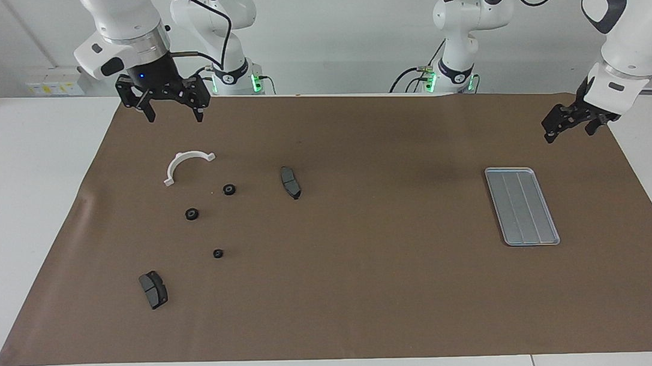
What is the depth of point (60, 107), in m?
1.185
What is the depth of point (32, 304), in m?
0.827
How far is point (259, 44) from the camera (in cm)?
180.3
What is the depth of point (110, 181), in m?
1.025
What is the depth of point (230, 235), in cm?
94.1
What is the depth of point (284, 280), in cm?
87.5
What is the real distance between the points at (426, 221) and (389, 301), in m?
0.235
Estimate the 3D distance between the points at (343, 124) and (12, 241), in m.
0.919
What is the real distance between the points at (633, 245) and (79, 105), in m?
1.674
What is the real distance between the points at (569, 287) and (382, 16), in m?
1.339
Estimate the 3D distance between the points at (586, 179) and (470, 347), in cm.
61.5
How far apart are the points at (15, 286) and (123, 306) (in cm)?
26.5
